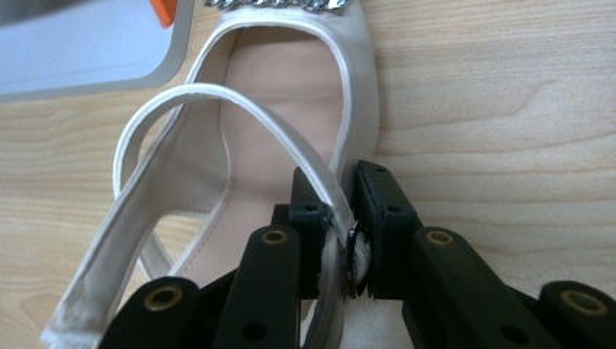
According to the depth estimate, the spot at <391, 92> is 14.2 cm from the camera.
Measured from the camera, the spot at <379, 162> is 13.9 cm away.
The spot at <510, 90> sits 12.5 cm from the camera.
